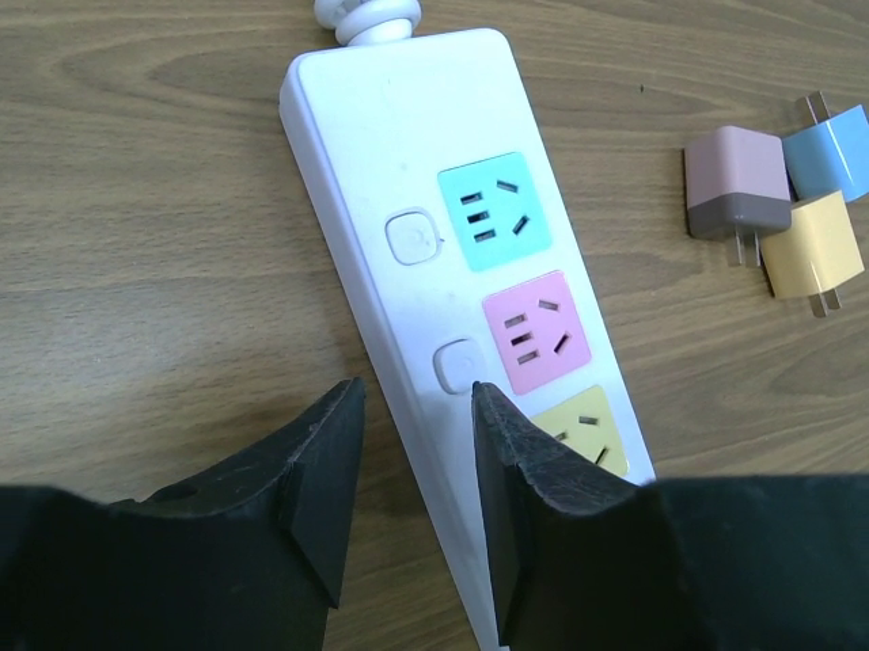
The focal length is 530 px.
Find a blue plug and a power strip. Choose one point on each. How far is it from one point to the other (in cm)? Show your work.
Blue plug: pixel (828, 155), depth ≈ 25.9 cm
Power strip: pixel (414, 139), depth ≈ 16.3 cm
Difference across the image ≈ 20.2 cm
Depth difference = 25.9 - 16.3 = 9.6 cm
Distance = √(difference across the image² + depth difference²) = √(20.2² + 9.6²) = 22.4 cm
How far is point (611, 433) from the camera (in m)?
0.184
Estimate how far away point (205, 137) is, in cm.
16.8
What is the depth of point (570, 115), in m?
0.227
